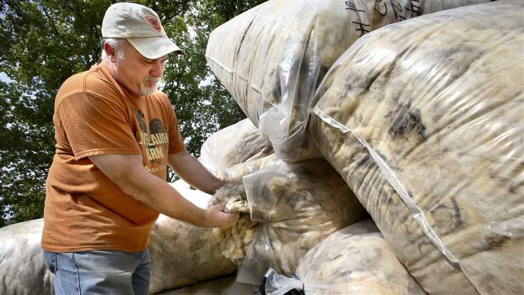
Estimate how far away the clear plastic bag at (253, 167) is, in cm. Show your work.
Endpoints: (225, 179), (276, 156)
True size ≈ 27.8 cm
Size in pixels = √((276 − 225)² + (179 − 156)²) = 56 px
Focal length ≈ 360 px
Distance = focal length × true size / size in pixels = 360 × 27.8 / 56 = 178.7 cm
